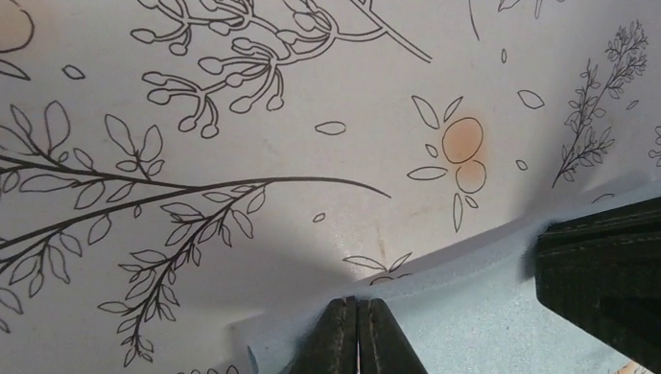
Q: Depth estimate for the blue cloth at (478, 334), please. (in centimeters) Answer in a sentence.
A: In camera coordinates, the blue cloth at (478, 334) has a depth of 11.5 cm.
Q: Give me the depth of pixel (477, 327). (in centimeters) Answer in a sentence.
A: Pixel (477, 327) lies at roughly 11.5 cm from the camera.
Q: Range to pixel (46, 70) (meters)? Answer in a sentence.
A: The camera sees pixel (46, 70) at a depth of 0.070 m.
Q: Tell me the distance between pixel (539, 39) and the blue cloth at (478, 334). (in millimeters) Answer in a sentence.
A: The blue cloth at (478, 334) lies at a distance from pixel (539, 39) of about 82 mm.
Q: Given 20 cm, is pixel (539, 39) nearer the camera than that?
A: yes
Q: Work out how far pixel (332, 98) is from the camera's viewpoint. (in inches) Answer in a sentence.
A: Along the camera's viewing axis, pixel (332, 98) is 3.5 in out.
